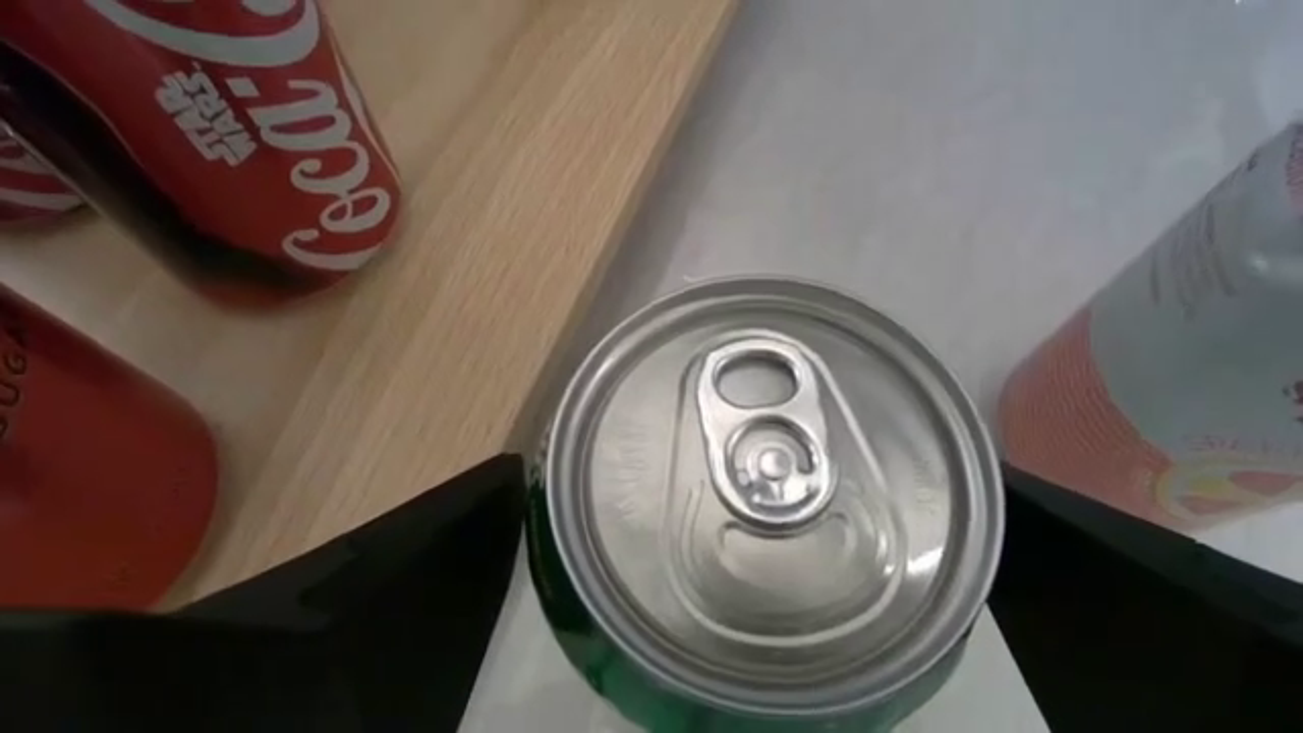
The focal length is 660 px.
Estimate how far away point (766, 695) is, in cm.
7.0
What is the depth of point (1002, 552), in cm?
8.9
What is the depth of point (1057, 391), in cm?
17.4
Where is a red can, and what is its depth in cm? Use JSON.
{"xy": [184, 100], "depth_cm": 11.3}
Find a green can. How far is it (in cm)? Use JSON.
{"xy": [766, 501], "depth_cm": 7.8}
